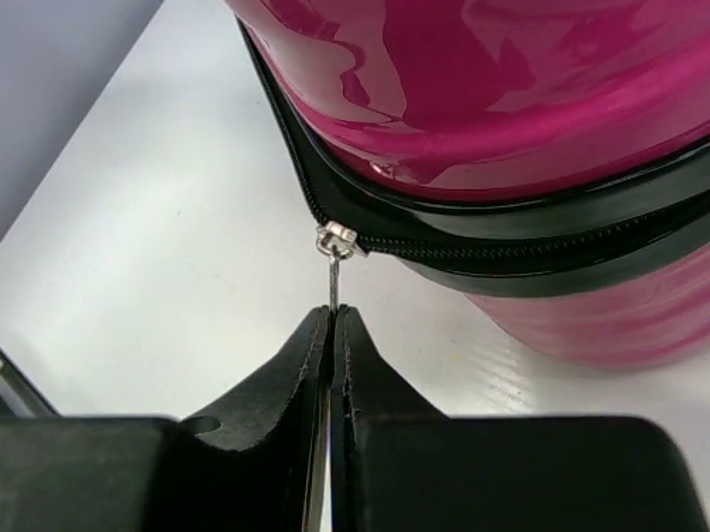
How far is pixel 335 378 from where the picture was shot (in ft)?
0.32

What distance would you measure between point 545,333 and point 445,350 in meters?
0.07

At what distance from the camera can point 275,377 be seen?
0.10 meters

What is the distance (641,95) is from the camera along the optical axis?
9.4 cm

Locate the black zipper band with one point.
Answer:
[565,240]

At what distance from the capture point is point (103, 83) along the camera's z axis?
2.042 feet

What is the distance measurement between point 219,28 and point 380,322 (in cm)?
38.0

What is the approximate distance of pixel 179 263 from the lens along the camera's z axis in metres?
0.39

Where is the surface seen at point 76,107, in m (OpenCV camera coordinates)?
(-0.309, -0.176, 0.610)

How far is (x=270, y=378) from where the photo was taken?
9.7 centimetres

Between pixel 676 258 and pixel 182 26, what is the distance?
573 millimetres

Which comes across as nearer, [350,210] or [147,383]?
[350,210]

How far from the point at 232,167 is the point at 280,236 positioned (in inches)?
3.66

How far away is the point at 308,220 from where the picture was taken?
0.34m

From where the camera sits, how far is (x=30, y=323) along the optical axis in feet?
1.55

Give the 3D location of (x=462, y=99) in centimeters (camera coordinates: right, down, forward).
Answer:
(1.9, -2.9, 9.6)

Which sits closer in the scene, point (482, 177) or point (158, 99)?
point (482, 177)

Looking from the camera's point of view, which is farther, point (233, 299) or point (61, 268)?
point (61, 268)
